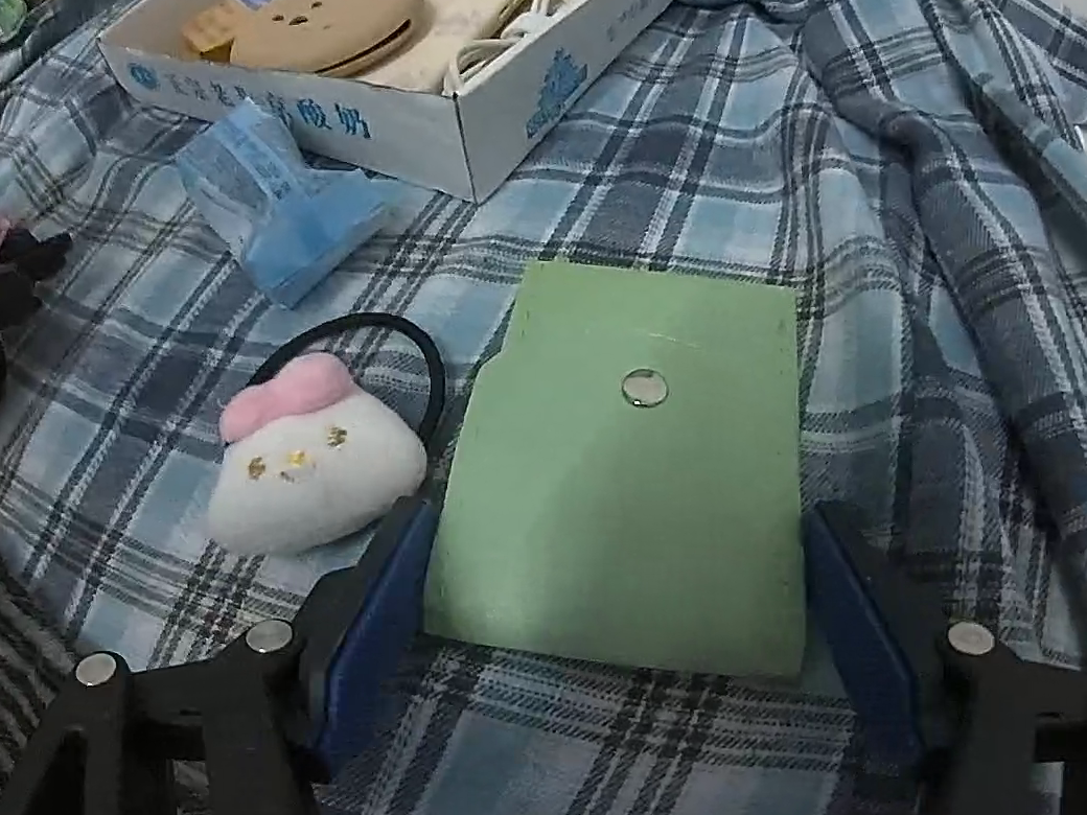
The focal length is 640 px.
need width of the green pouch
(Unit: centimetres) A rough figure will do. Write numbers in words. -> seven centimetres
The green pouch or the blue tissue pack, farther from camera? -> the blue tissue pack
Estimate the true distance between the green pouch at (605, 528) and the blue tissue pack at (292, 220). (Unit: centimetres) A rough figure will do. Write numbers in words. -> eleven centimetres
